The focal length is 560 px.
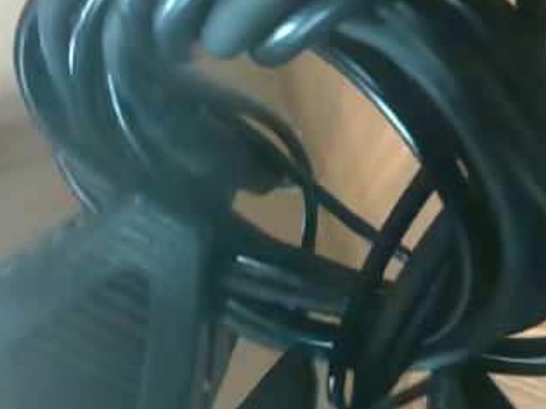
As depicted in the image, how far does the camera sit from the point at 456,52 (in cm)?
6.7

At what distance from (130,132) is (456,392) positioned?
2.74 inches

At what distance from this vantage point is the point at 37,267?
11.0 centimetres

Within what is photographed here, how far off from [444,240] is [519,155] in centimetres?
1.8

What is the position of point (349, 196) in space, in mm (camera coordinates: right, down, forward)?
(100, -10, 721)

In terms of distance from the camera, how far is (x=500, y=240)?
0.078 m

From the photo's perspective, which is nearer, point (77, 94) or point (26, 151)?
point (77, 94)

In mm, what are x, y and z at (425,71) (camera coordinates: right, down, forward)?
(19, -17, 69)

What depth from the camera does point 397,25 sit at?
2.62 inches

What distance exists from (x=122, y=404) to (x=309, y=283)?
0.042 metres

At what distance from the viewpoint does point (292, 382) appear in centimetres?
7.9

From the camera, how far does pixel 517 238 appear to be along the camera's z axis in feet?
0.249

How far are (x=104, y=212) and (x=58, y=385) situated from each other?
0.121 ft

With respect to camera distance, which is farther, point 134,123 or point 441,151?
point 134,123

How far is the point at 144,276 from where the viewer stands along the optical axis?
10.6cm

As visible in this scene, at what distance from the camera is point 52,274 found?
10.9 cm

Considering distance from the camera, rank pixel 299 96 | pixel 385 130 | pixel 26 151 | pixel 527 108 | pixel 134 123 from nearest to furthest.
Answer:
pixel 527 108 < pixel 134 123 < pixel 385 130 < pixel 299 96 < pixel 26 151
